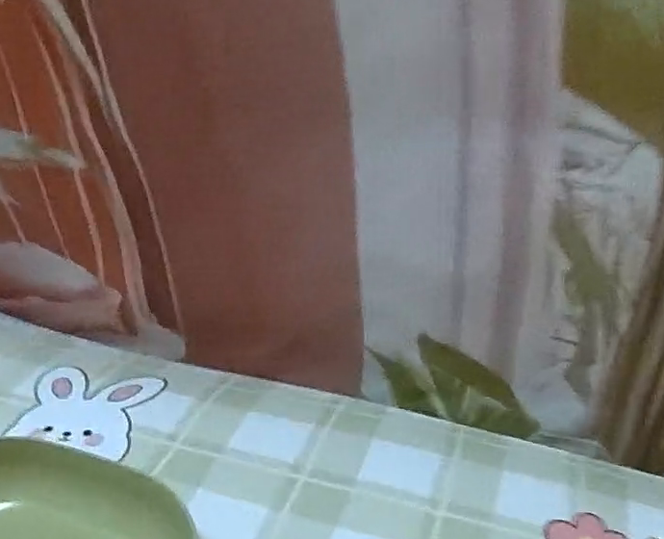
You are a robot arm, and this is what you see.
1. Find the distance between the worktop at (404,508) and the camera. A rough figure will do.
32 centimetres
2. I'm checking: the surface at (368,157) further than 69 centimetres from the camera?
No
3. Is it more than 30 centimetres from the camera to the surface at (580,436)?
Yes
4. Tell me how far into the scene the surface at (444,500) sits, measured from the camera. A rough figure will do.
32 centimetres
